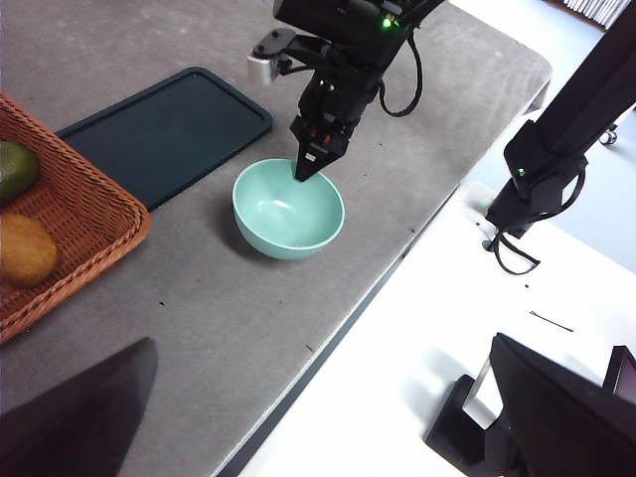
Question: To drag the wicker basket at (95, 223) toward the centre of the photo, which way should it be pulled, right or left?
Answer: right

Question: Where, right or left, would the wicker basket at (95, 223) be in a top-bottom flipped copy of the picture?
Answer: left

